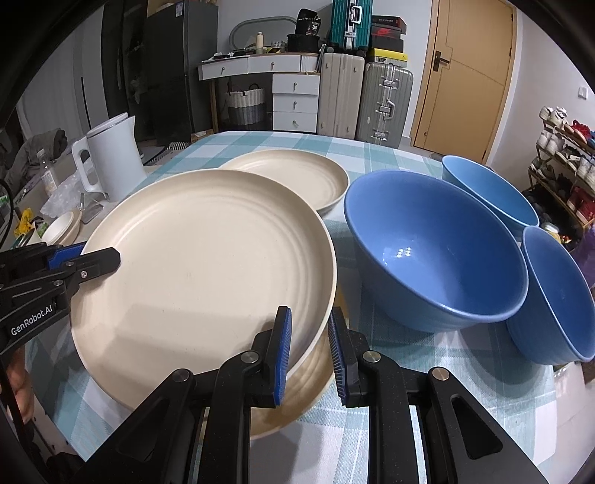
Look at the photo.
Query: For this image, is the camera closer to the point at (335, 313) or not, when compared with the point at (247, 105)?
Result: yes
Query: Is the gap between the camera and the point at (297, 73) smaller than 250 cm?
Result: yes
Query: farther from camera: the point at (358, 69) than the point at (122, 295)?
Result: yes
